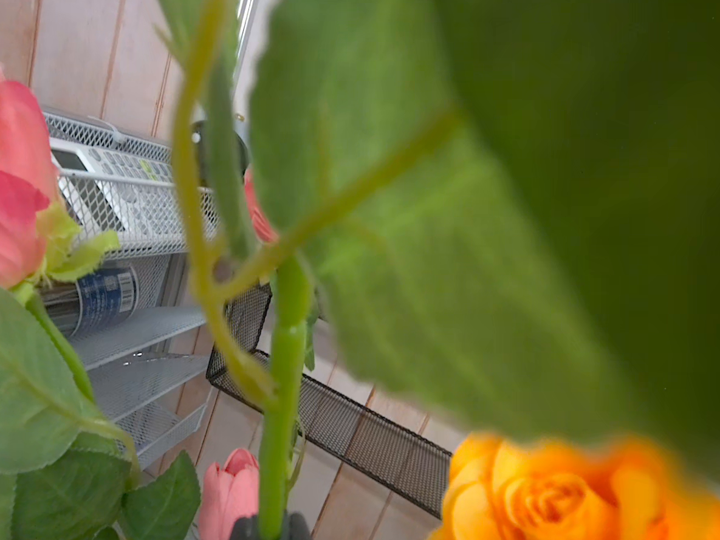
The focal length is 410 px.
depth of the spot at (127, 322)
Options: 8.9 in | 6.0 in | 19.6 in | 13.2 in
13.2 in
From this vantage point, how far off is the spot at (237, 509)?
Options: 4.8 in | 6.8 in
6.8 in
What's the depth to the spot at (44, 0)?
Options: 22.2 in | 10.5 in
10.5 in
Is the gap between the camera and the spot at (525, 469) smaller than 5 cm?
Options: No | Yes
No
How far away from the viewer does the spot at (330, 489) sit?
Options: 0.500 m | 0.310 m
0.500 m
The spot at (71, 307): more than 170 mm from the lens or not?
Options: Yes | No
Yes
